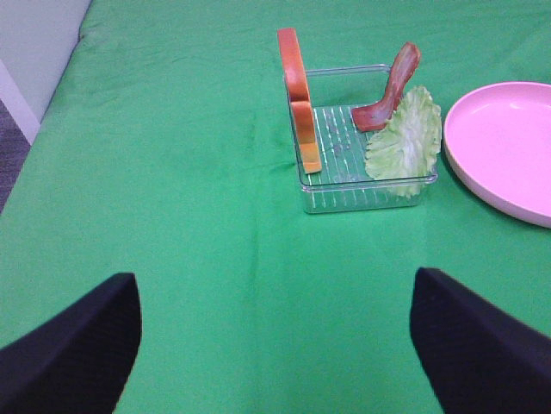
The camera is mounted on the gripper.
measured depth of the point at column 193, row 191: 468 mm
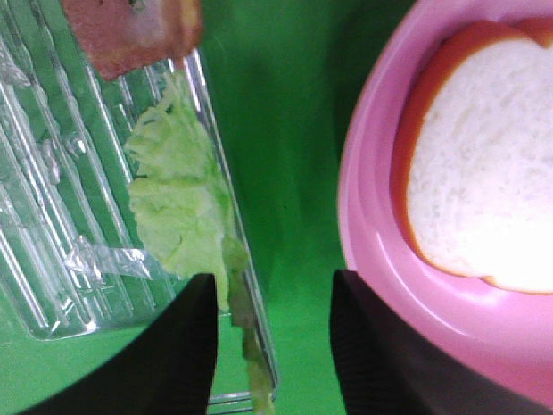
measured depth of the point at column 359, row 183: 161 mm
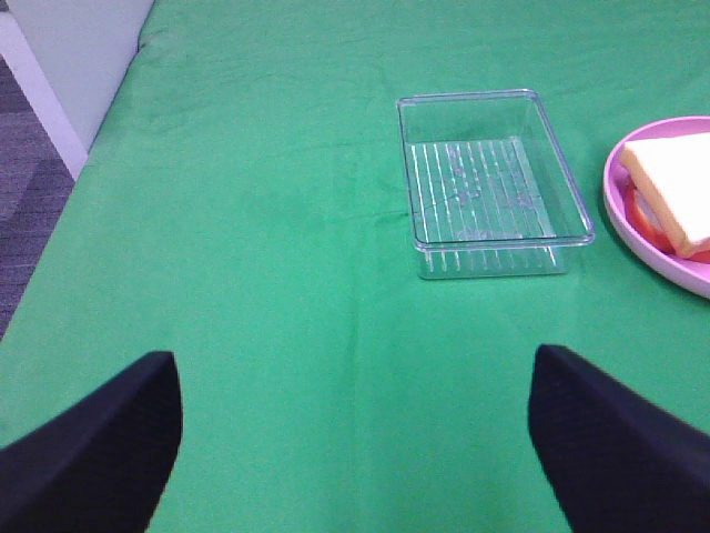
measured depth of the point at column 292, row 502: 338 mm
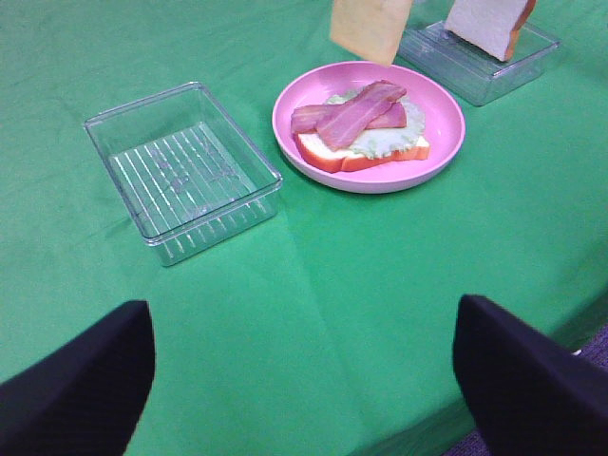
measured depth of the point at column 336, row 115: 519 mm
